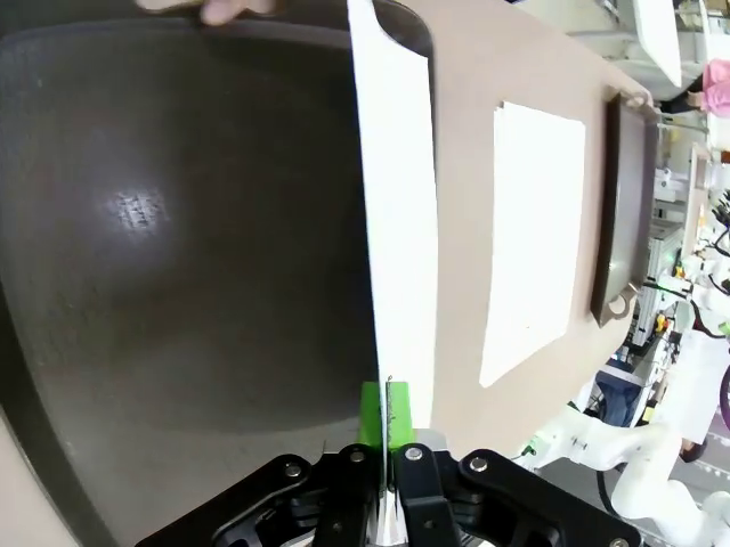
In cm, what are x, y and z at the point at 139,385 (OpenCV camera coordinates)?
(-12.5, 6.0, 20.1)

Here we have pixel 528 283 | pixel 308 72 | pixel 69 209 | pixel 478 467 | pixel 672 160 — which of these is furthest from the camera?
pixel 672 160

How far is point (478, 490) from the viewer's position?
0.094 meters

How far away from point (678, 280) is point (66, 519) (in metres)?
2.542

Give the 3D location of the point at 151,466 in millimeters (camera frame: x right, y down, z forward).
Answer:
(-131, 115, 212)

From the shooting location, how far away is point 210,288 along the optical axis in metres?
0.218

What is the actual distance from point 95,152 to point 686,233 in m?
2.288

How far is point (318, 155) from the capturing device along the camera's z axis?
0.240 m

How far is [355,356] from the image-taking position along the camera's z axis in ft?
0.975

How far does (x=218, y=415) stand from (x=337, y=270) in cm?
12.1

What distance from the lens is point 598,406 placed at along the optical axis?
261.2 centimetres

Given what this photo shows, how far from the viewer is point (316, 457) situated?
299mm

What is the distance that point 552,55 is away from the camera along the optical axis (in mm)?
391

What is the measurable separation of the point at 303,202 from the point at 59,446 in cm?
20.4

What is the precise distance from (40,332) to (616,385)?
2.980 m

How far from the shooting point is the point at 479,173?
0.349 m

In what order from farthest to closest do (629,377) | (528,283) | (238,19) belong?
(629,377), (528,283), (238,19)

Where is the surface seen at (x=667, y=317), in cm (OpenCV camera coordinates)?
(187.6, 23.9, 205.6)

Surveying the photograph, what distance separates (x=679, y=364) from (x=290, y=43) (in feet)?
8.829

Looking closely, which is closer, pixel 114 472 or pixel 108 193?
pixel 108 193

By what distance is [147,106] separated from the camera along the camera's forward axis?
0.560ft

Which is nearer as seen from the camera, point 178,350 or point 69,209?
point 69,209

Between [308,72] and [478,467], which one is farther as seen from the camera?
[308,72]
